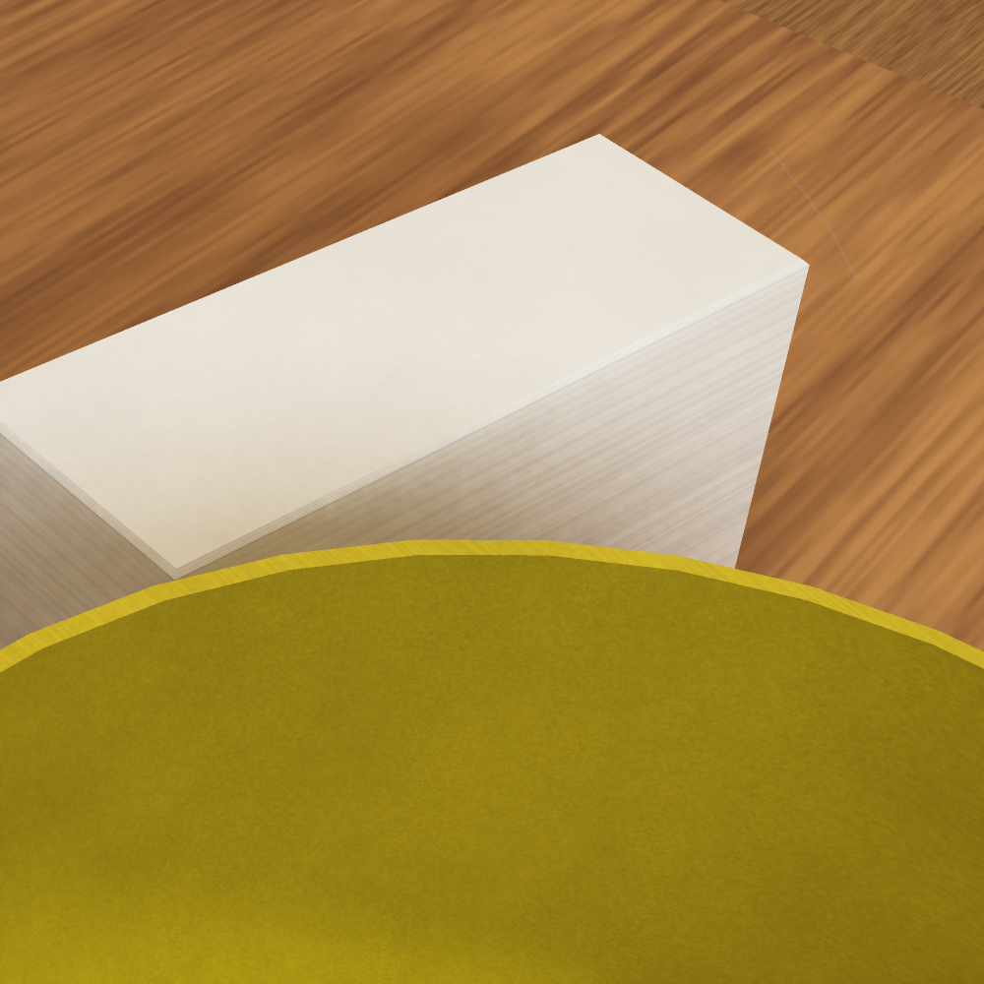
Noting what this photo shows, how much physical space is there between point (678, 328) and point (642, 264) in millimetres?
19

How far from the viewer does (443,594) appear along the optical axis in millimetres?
326

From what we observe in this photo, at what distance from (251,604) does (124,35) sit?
0.360m

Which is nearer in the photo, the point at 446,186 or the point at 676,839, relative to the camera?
the point at 676,839

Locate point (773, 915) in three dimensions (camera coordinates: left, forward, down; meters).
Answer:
(-0.040, 0.355, 0.060)

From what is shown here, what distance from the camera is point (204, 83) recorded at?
0.632 metres

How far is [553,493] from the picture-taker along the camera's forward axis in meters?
0.434

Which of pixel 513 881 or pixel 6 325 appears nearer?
pixel 513 881

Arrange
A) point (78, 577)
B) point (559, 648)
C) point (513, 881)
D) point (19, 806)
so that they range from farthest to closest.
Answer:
point (78, 577), point (513, 881), point (559, 648), point (19, 806)

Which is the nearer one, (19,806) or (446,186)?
(19,806)

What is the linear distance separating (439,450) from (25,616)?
0.072 metres

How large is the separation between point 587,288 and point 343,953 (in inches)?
5.21

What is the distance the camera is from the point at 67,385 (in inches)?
15.71

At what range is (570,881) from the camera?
1.180 feet

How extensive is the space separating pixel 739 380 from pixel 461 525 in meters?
0.071

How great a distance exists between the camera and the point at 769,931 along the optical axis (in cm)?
35.7

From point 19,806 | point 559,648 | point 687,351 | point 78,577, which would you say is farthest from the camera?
point 687,351

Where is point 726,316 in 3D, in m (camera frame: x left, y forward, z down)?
(-0.041, 0.444, -0.031)

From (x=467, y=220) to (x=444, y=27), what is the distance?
232 millimetres

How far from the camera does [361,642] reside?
0.327 metres

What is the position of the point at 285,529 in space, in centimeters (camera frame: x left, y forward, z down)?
(3.1, 38.1, 0.6)

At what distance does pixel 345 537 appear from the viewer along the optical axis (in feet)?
1.294

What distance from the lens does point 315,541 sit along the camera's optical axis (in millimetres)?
389
